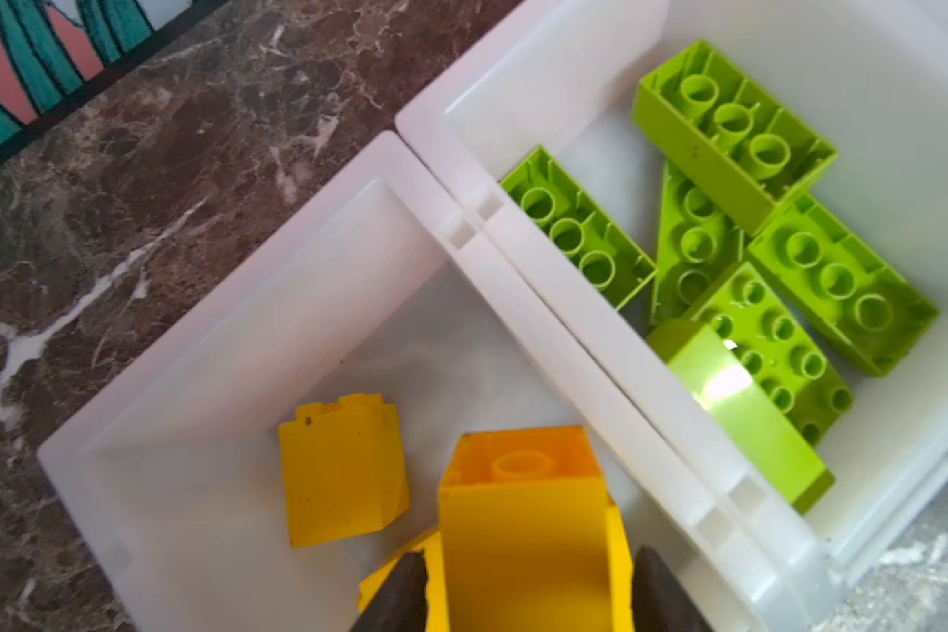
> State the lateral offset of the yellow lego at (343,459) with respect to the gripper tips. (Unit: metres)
left 0.060m
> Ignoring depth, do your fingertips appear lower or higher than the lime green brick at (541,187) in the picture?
lower
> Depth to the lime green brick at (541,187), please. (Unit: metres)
0.181m
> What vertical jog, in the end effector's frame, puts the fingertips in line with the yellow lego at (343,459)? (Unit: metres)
down 0.025m
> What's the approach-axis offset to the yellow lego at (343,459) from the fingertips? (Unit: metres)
0.058m
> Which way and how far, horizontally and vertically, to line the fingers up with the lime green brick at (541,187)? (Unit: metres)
right 0.008m and up 0.046m
